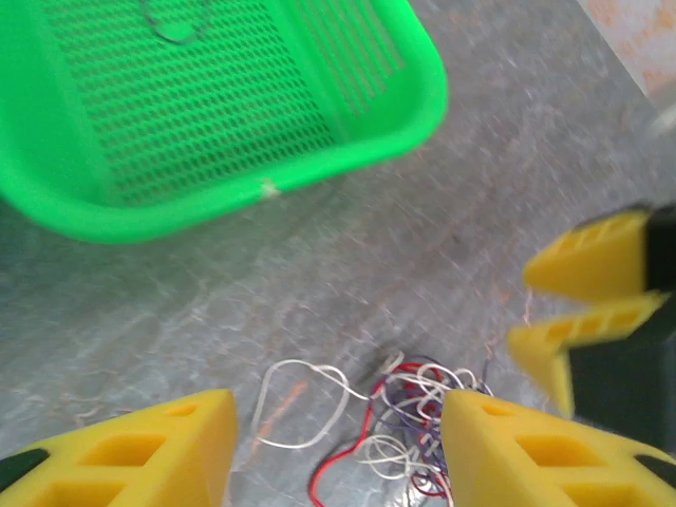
the green basket near 155,115 offset left or right of the gripper: Left 13.6 cm
the green basket near 155,115 along-axis distance ahead of gripper: 24.9 cm
EE vertical move in image to aim at the green basket near 155,115: Up
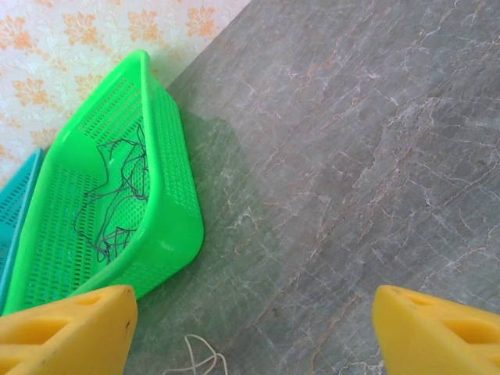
the green basket near 113,218 offset left or right of the gripper: Left 21.6 cm
the green basket near 113,218 along-axis distance ahead of gripper: 33.1 cm
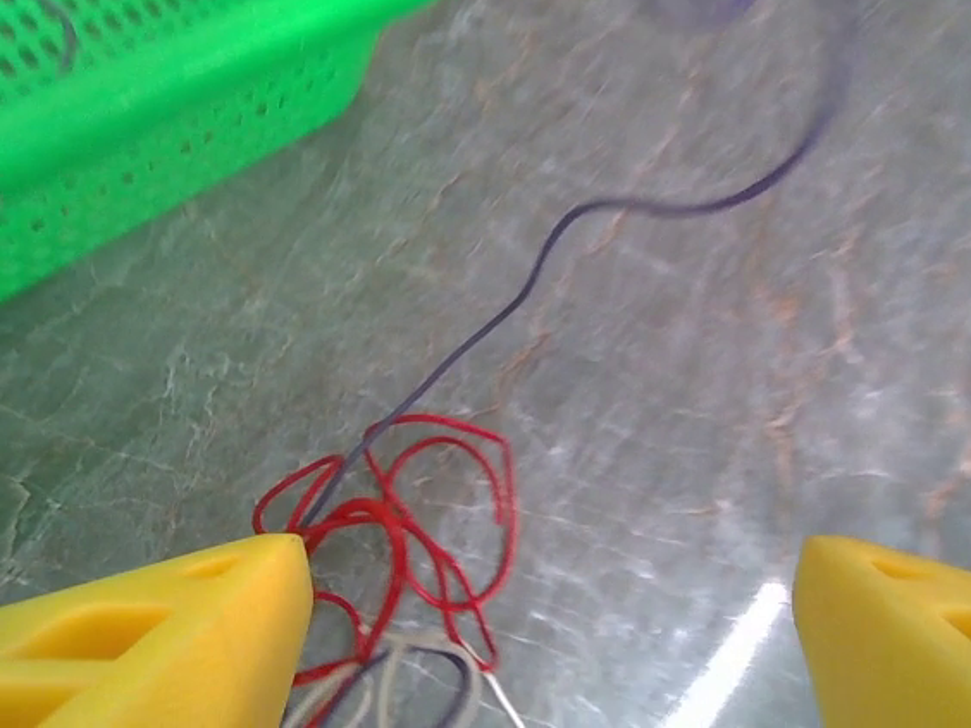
the green basket near 181,38 offset left or right of the gripper: Left 6.7 cm
the green basket near 181,38 along-axis distance ahead of gripper: 6.0 cm
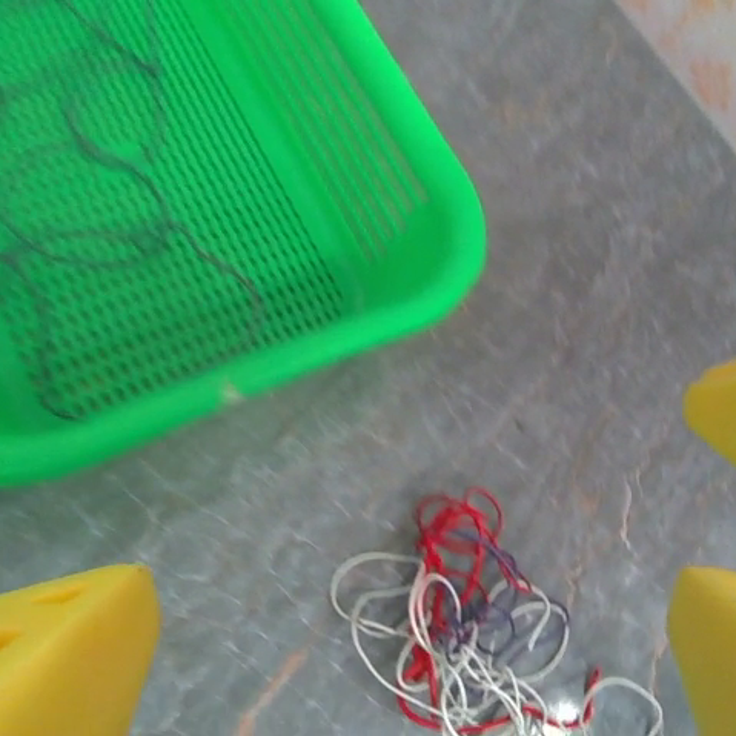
the green basket near 191,203 offset left or right of the gripper: Left 12.9 cm
the green basket near 191,203 along-axis distance ahead of gripper: 28.6 cm
